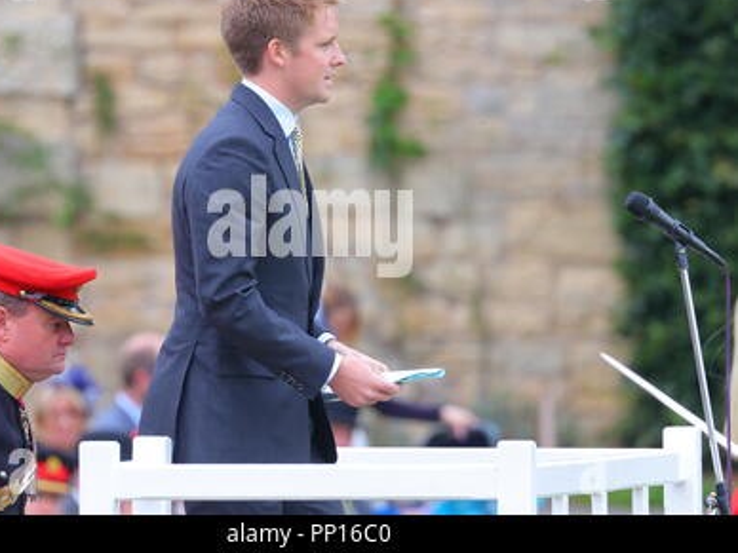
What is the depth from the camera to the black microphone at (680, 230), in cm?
674.2
